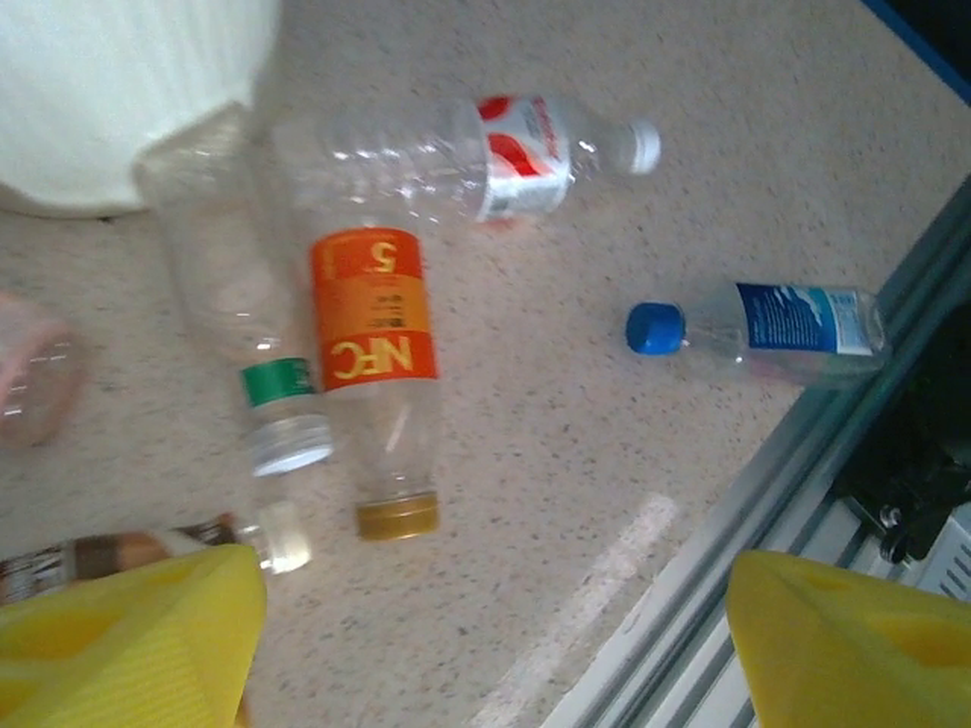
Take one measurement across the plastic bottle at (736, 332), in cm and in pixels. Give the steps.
Physical size: about 16.1 cm
Edges: (627, 327), (886, 340)
Size in the image = sqrt((886 - 627)^2 + (340 - 327)^2) = 259 px
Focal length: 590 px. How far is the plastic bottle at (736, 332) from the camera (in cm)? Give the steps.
Distance = focal length * physical size / size in the image = 590 * 16.1 / 259 = 36.7 cm
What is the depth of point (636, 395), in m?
0.363
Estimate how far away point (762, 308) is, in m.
0.332
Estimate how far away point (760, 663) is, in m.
0.083
